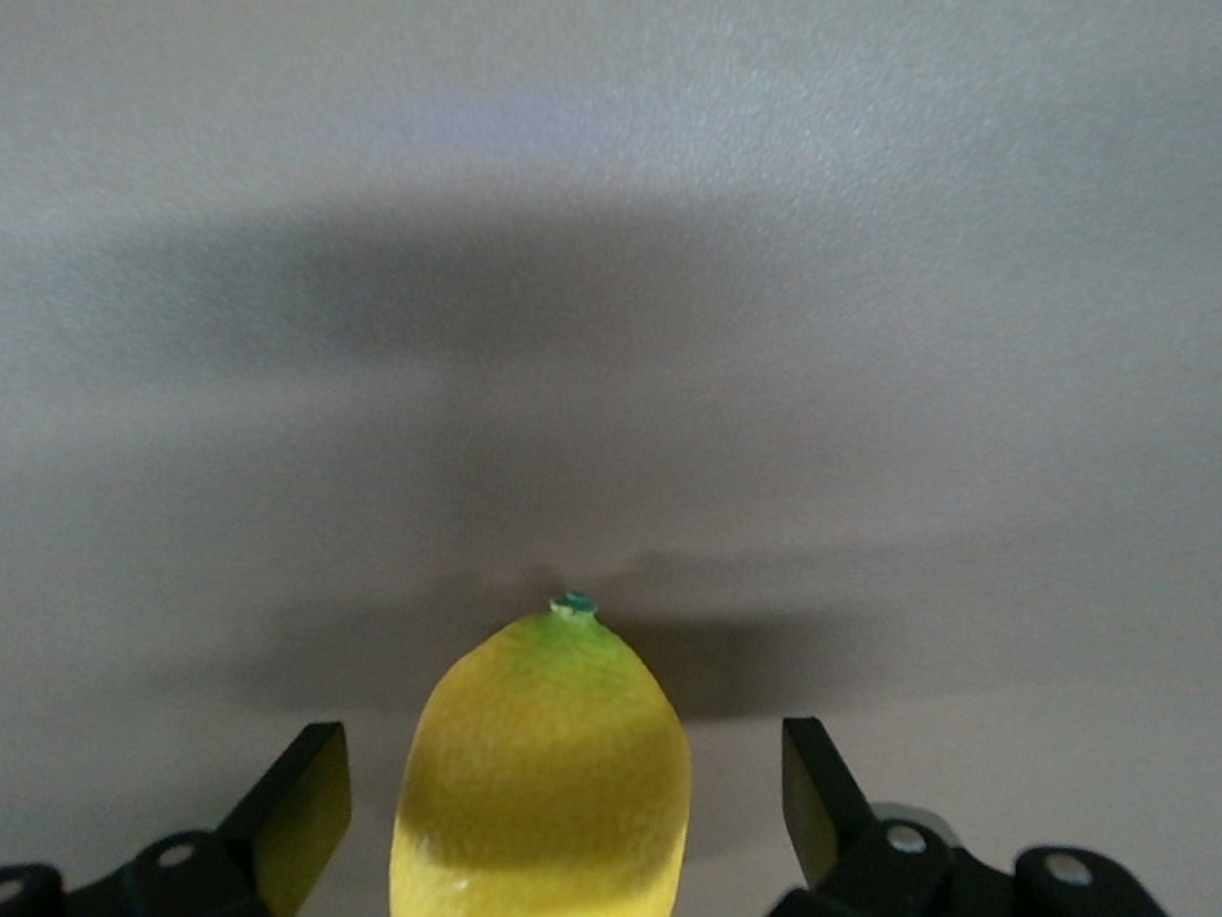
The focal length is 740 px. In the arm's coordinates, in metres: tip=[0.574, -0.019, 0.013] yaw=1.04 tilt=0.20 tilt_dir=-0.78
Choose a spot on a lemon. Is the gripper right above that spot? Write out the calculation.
Lemon: pixel (541, 780)
Going straight down, the gripper lands at: (567, 730)
Gap right in the picture ~ -0.002 m
Gap up in the picture ~ 0.012 m (measured parallel to the ground, though from here the point appears below the landing spot)
Picture right, in the arm's axes = (cos(yaw), sin(yaw)) = (cos(1.04), sin(1.04)) = (0.506, 0.862)
Picture up, in the arm's axes = (-sin(yaw), cos(yaw)) = (-0.862, 0.506)
Move = gap right * picture right + gap up * picture up = -0.002 * (0.506, 0.862) + 0.012 * (-0.862, 0.506) = (-0.011, 0.004) m
Target = tip + move = (0.574, -0.019) + (-0.011, 0.004) = (0.563, -0.015) m
Length of the move = sqrt((-0.011)**2 + 0.004**2) = 0.012 m
Lined up (within 0.02 m)? 0.012 < 0.02, so yes
